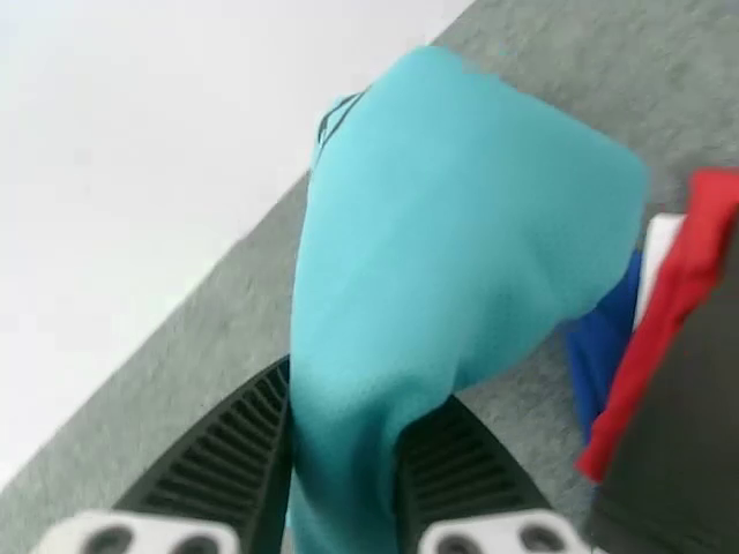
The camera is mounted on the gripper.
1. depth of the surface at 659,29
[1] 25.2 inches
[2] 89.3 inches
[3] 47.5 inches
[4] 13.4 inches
4
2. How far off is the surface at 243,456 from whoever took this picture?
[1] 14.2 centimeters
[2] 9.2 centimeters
2
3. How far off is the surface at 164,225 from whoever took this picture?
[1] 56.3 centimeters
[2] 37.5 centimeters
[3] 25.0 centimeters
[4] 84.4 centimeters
2
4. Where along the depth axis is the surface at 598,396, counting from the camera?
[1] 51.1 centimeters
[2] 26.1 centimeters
2
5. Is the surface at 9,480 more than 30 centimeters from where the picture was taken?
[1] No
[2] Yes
2
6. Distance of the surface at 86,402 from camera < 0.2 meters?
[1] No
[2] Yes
1
